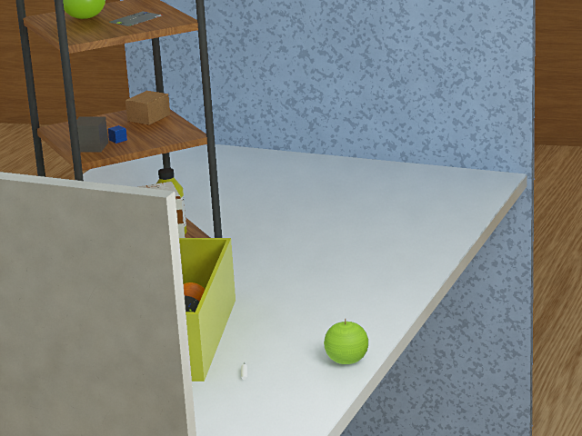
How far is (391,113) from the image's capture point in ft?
10.736

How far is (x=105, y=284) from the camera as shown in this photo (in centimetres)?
176.3

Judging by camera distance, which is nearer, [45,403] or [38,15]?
[45,403]

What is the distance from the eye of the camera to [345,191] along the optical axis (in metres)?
3.165

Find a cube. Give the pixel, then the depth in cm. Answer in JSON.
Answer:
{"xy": [117, 133], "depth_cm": 281.2}

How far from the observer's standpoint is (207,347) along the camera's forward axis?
96.80 inches

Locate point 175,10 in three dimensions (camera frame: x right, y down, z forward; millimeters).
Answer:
(-215, -386, 2830)

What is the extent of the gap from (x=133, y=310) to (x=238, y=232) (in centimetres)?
123.8

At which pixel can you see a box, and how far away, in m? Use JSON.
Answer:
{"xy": [147, 107], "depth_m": 2.891}

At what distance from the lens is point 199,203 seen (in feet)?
10.312

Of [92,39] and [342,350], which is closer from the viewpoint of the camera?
[342,350]

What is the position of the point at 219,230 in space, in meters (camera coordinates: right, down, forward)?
(-0.135, 0.023, 2.889)

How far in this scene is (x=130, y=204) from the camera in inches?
67.15

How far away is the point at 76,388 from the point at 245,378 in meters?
0.617

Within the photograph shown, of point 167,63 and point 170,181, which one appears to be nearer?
point 170,181

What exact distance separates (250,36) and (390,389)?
880 mm

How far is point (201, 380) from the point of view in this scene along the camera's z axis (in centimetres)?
243.1

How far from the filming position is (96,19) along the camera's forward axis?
2.799m

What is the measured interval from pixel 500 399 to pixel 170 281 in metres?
1.844
